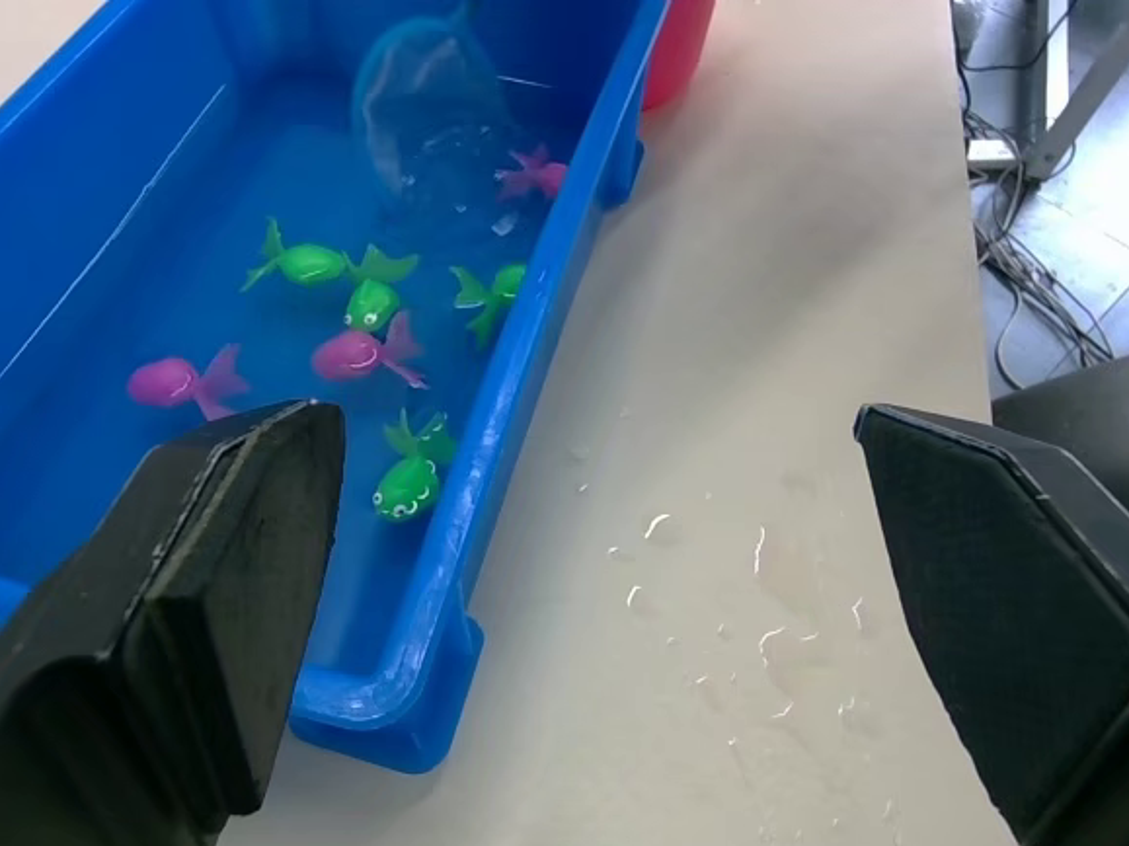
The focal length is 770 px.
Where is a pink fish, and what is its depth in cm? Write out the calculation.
Location: (170, 381)
Endpoints: (135, 399), (242, 378)
Size in pixels = √((242 − 135)² + (399 − 378)²) = 109 px
Real size ≈ 3.3 cm
Distance = focal length × real size ÷ size in pixels = 770 × 3.3 ÷ 109 = 23.3 cm
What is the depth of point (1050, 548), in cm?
6.4
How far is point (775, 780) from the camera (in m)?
0.218
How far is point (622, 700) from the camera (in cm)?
22.7
